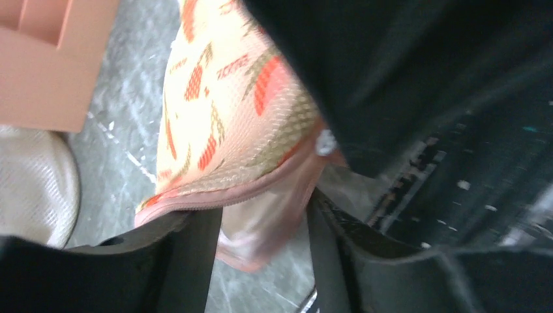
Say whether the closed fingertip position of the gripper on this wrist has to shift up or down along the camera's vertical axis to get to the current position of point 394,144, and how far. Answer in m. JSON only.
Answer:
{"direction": "up", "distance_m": 0.022}

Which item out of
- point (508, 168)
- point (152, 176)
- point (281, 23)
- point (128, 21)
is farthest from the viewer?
point (128, 21)

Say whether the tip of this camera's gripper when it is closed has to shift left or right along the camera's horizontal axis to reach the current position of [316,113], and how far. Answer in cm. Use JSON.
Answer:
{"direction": "right", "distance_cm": 2.1}

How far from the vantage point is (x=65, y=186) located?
30.2 centimetres

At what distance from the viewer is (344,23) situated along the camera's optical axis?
0.211 feet

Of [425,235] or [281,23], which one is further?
[425,235]

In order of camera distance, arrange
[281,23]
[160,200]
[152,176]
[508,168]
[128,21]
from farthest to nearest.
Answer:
[128,21] → [152,176] → [508,168] → [160,200] → [281,23]

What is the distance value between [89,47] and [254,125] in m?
0.27

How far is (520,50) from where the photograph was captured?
0.179 ft

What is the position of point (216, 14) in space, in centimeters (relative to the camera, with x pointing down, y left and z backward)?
(-8.7, 3.5, -16.8)

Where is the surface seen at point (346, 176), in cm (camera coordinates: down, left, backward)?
(1.2, -4.7, -18.8)

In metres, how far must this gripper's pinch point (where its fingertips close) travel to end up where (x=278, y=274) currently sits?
0.09

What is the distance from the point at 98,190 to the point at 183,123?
19.0 cm

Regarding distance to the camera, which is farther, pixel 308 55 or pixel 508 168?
pixel 508 168

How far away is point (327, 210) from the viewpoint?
0.348 ft

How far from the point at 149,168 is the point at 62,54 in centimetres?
14.3

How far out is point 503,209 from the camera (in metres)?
0.15

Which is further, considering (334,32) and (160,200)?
(160,200)

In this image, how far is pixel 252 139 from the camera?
113mm

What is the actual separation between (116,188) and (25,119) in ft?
0.35

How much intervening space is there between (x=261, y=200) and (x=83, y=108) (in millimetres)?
288

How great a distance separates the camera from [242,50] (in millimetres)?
140

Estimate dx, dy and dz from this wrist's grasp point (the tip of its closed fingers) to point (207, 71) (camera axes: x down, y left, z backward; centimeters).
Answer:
(-6.7, 3.3, -1.0)

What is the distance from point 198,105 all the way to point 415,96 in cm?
12.0

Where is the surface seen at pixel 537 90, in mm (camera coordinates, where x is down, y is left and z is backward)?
(-35, -137, -146)

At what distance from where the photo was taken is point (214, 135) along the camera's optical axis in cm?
14.7

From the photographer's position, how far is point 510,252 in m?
0.03
